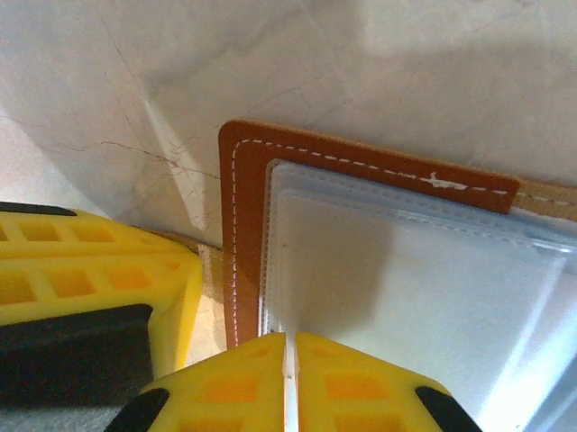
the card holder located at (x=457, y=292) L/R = Right.
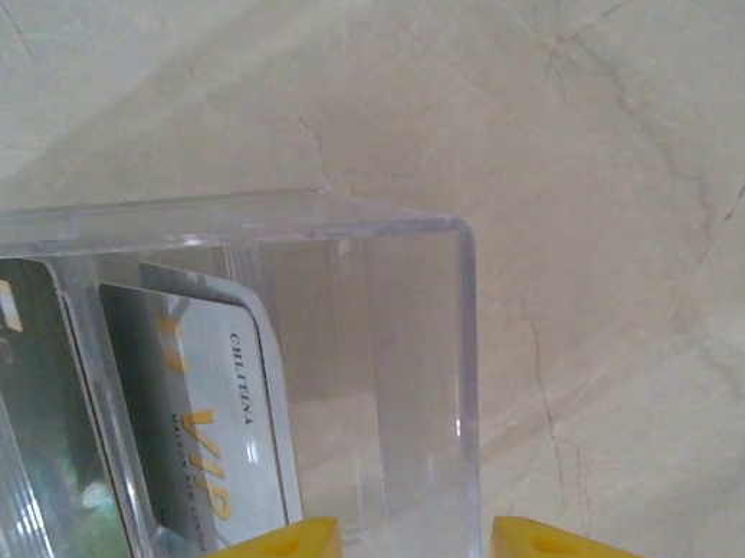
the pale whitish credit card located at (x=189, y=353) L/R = Left.
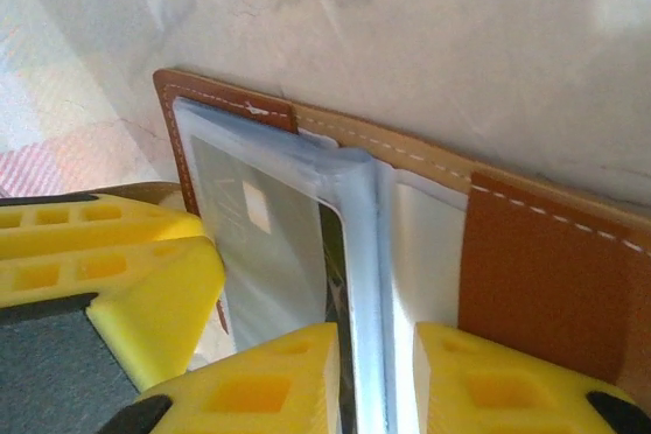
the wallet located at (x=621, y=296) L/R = Right.
